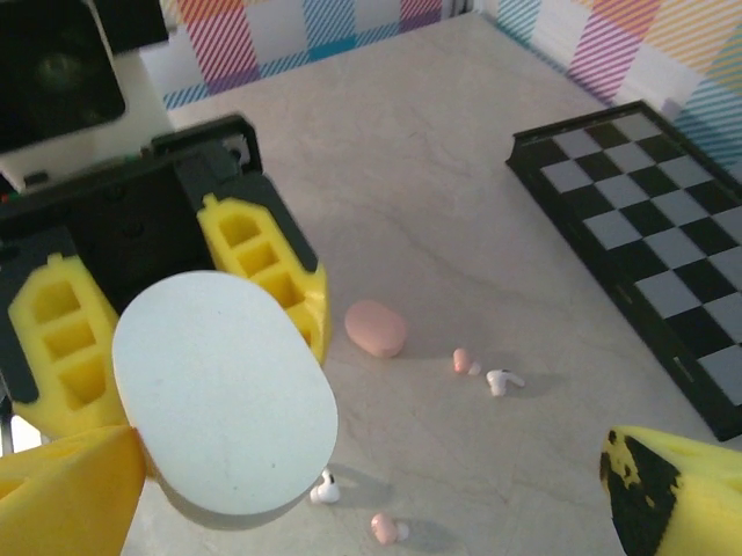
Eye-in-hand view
To get the white stemmed earbud near x=326, y=492 onto the pink pebble-shaped case near x=375, y=327, is the required image direction down or up? -> up
If we drive the gripper forward 70 mm, do the fingertips go past the point where they'd be even with the white stemmed earbud near x=326, y=492? -> no
From the camera's viewpoint, is the white stemmed earbud near x=326, y=492 to the left of the gripper? -> yes
Is 130 mm of forward travel too little to carry the fingertips to the point where they line up with the pink pebble-shaped case near x=375, y=327? -> yes
